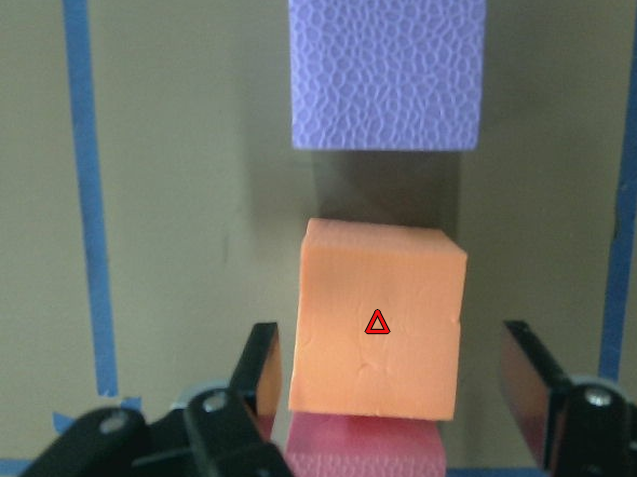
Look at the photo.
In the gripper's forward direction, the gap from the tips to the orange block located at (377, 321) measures 1.0 inches.
